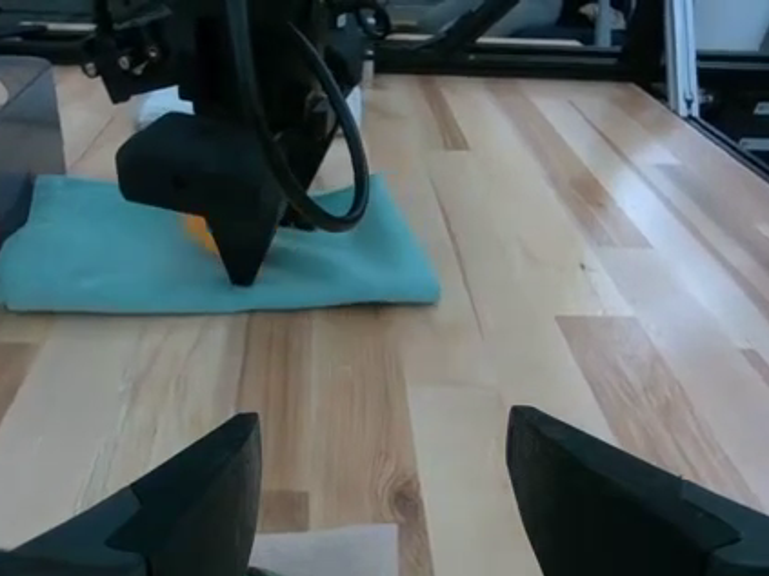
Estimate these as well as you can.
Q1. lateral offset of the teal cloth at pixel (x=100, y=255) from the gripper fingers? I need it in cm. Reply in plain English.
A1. Something like 13.6 centimeters to the left.

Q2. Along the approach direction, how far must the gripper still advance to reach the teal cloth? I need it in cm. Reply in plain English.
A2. About 22.1 centimeters along the axis.

